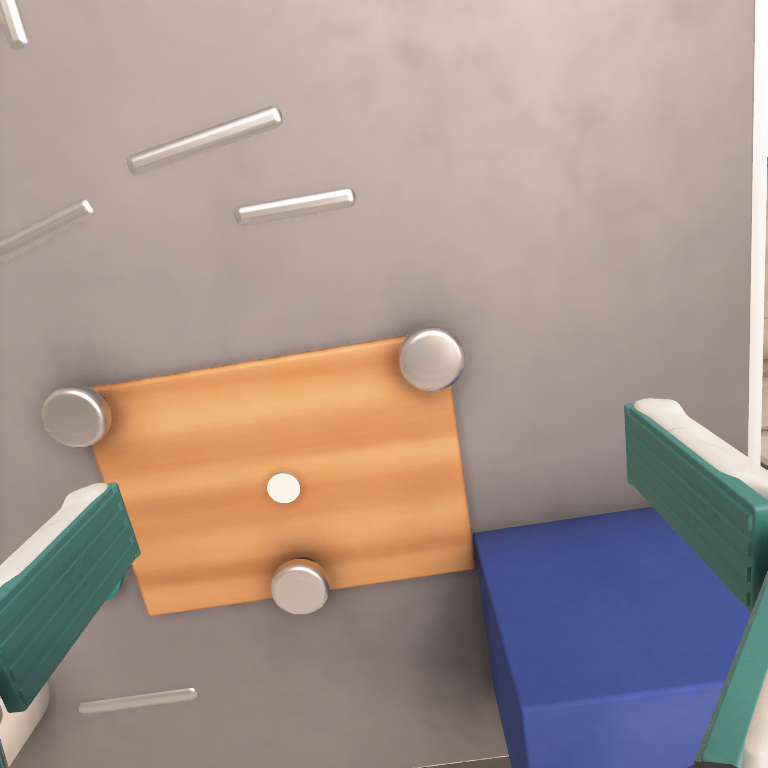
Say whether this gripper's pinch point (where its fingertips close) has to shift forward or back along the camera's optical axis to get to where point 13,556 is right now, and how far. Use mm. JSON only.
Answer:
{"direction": "back", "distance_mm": 33}

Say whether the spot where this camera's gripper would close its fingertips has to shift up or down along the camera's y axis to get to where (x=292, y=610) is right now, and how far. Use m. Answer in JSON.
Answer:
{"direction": "down", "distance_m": 0.111}

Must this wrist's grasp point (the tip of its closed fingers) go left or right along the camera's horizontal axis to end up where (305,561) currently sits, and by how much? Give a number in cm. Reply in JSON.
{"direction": "left", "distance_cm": 4.4}

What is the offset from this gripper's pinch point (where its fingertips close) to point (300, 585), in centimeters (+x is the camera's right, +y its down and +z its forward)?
(-4.7, 9.4, 18.5)

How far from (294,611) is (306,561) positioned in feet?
0.107

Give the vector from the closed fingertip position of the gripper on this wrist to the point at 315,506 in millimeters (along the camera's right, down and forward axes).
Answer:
(-39, 48, 196)

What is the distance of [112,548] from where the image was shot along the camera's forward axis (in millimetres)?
161

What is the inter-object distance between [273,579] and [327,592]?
34mm

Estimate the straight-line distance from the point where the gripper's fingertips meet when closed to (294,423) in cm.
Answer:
18.6

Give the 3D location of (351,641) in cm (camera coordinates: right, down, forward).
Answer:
(-2.2, 17.6, 40.2)

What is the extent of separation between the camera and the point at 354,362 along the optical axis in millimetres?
339

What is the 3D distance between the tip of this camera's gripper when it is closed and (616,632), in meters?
0.180

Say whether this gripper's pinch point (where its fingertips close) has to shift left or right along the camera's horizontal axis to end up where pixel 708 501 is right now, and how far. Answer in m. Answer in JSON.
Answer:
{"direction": "right", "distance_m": 0.072}

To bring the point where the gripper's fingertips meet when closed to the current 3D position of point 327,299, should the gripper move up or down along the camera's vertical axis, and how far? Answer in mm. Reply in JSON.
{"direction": "up", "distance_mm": 76}

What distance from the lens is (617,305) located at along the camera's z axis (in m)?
0.334

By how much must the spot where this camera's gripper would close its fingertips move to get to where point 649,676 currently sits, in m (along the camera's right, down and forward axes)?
(0.117, 0.097, 0.081)

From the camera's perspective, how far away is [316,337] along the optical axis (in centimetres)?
33.9

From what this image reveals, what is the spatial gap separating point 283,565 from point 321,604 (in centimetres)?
3.4

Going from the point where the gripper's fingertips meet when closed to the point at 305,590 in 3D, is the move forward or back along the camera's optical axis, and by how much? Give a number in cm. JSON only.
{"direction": "forward", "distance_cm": 18.6}

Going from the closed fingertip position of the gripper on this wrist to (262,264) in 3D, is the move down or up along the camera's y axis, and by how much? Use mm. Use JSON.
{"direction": "up", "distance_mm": 94}
